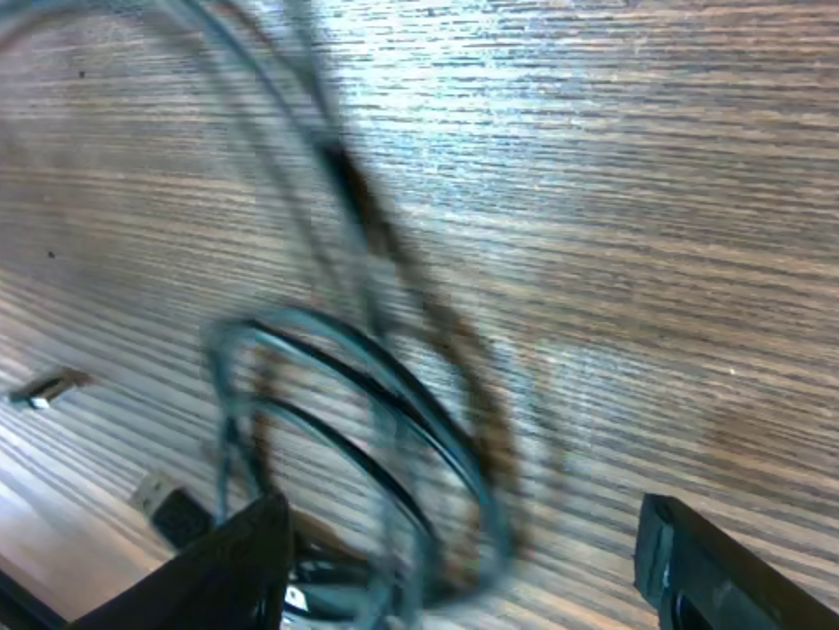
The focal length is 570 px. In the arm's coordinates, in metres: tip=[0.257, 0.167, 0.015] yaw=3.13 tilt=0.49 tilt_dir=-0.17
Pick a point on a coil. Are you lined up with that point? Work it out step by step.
Coil: pixel (366, 438)
Where the gripper would land: (538, 437)
Error right in the image: about -0.047 m
Error up in the image: about -0.016 m
Image right, in the arm's axes = (cos(yaw), sin(yaw)) = (cos(3.13), sin(3.13)) = (-1.000, 0.012)
Image up, in the arm's axes = (-sin(yaw), cos(yaw)) = (-0.012, -1.000)
Move = error right * image right + error up * image up = -0.047 * (-1.000, 0.012) + (-0.016) * (-0.012, -1.000) = (0.047, 0.015) m
Goal = tip + move = (0.257, 0.167) + (0.047, 0.015) = (0.304, 0.182) m
Length of the move = sqrt(0.047^2 + 0.015^2) = 0.049 m
Lined up (within 0.02 m)? 0.049 >= 0.02, so no
